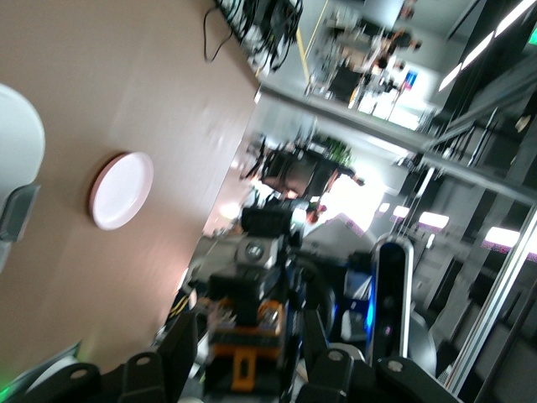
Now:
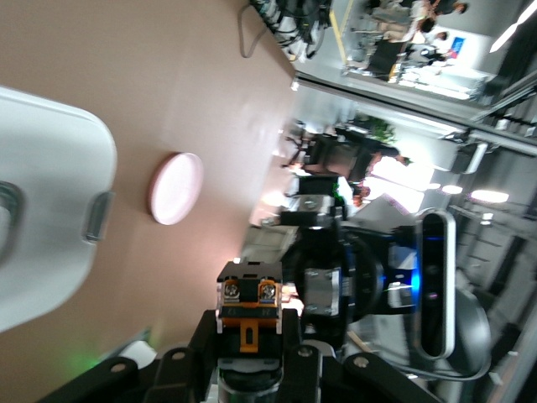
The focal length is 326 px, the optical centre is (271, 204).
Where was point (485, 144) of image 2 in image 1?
[433, 170]
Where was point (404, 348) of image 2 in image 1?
hidden
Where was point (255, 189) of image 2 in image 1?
[210, 199]
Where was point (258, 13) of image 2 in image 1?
[225, 19]
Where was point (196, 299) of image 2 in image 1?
[139, 311]
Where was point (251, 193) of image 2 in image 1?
[205, 202]
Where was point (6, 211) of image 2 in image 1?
out of view
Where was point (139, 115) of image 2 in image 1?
[84, 107]
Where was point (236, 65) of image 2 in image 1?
[197, 67]
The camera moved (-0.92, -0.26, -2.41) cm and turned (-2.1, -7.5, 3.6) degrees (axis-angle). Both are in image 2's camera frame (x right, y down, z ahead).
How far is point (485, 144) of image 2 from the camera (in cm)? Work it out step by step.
In image 1: (433, 170)
Lens distortion: small
Corrected for the turn = (433, 170) rotated by (2.1, 7.5, -3.6) degrees = (488, 142)
Parallax in x = 488 - 485 = 3 px, too small to triangulate
Depth ≈ 117.6 cm
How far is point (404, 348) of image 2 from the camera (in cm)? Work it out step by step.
In image 1: hidden, so can't triangulate
Depth ≈ 31.9 cm
